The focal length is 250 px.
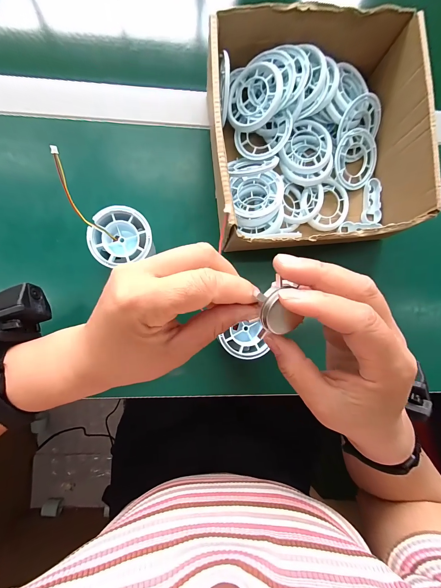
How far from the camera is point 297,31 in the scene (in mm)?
280

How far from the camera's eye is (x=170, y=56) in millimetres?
317

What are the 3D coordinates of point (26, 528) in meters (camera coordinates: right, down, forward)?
(-0.685, 0.833, 0.758)

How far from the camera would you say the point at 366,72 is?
31.9 centimetres

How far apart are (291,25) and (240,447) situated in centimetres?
61.3

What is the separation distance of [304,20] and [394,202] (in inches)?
7.47

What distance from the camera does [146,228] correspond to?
0.233 metres

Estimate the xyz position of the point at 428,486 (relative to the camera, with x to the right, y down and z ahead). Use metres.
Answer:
(0.223, 0.211, 0.259)

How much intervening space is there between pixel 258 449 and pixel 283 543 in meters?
0.340

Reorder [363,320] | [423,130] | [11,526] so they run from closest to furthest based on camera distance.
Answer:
[363,320] < [423,130] < [11,526]

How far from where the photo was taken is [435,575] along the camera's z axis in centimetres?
17.4

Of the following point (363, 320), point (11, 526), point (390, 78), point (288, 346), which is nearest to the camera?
point (363, 320)

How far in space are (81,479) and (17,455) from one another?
0.240 meters

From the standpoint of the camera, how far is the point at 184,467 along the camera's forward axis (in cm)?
47.2

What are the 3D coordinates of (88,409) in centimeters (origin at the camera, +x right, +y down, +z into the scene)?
(-50.5, 44.9, 88.8)

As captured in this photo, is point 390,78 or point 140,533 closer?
point 140,533

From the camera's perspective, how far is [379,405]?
0.501 feet

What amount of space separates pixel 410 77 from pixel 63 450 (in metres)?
1.243

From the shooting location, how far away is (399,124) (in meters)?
0.289

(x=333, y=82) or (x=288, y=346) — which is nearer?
(x=288, y=346)

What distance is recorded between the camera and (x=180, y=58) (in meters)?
0.318

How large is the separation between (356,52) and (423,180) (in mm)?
155

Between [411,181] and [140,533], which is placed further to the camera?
[411,181]
